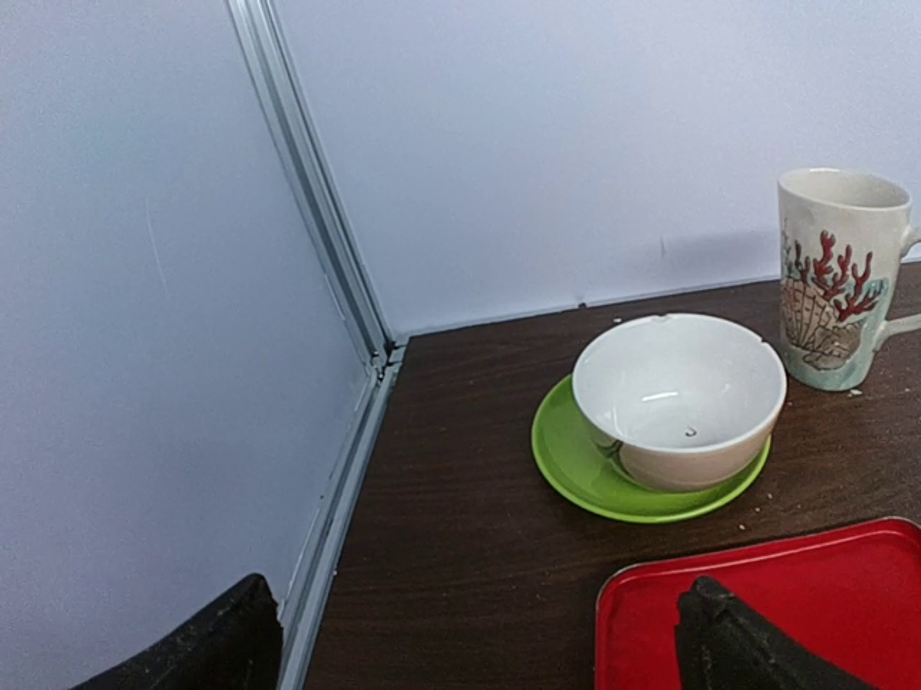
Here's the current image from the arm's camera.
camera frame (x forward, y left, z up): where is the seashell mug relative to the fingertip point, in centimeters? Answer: (11.9, -21.4, 12.5)
